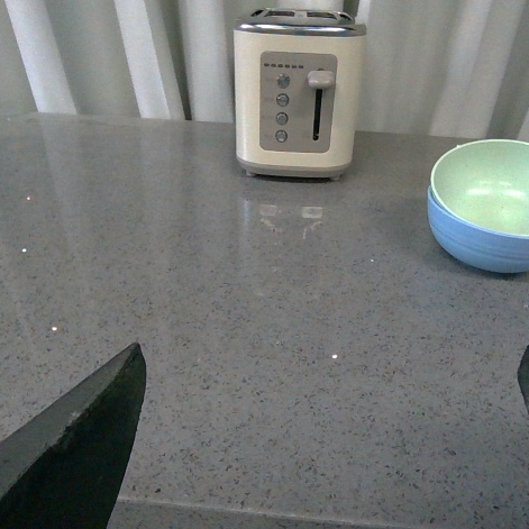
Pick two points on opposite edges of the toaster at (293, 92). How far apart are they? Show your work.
True size ≈ 14.7 cm
Edge pixels: (235, 90), (358, 95)
Apparent size = √((358 - 235)² + (95 - 90)²) = 123 px
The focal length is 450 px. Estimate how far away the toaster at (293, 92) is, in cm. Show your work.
Depth = focal length × true size / apparent size = 450 × 14.7 / 123 = 53.8 cm
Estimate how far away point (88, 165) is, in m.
0.61
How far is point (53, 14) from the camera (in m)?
0.73
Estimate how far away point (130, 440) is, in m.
0.09
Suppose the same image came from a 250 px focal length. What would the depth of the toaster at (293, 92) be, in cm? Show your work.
Depth = focal length × true size / apparent size = 250 × 14.7 / 123 = 29.9 cm
